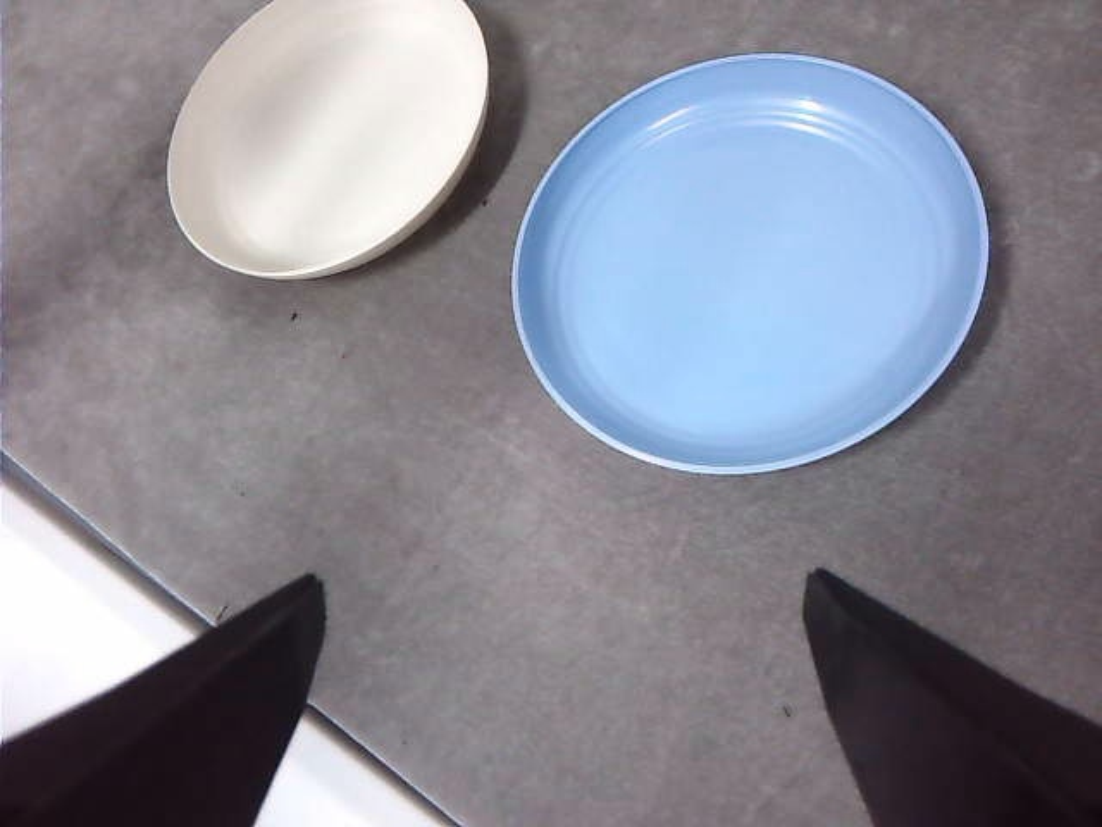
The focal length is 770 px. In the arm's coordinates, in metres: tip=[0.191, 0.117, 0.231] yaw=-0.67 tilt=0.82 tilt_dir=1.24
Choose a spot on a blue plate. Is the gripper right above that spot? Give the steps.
Blue plate: at (751, 262)
Spot straight below the gripper: (738, 679)
Gap right in the image ≈ 0.021 m
Gap up in the image ≈ 0.178 m
Image right, in the arm's axes = (cos(yaw), sin(yaw)) = (cos(-0.67), sin(-0.67)) = (0.784, -0.621)
Image up, in the arm's axes = (-sin(yaw), cos(yaw)) = (0.621, 0.784)
Move = gap right × image right + gap up × image up = 0.021 × (0.784, -0.621) + 0.178 × (0.621, 0.784) = (0.127, 0.127) m
Target = tip + move = (0.191, 0.117) + (0.127, 0.127) = (0.318, 0.244) m
Length of the move = √(0.127² + 0.127²) = 0.180 m
Lined up (within 0.02 m)? 0.180 ≥ 0.02, so no
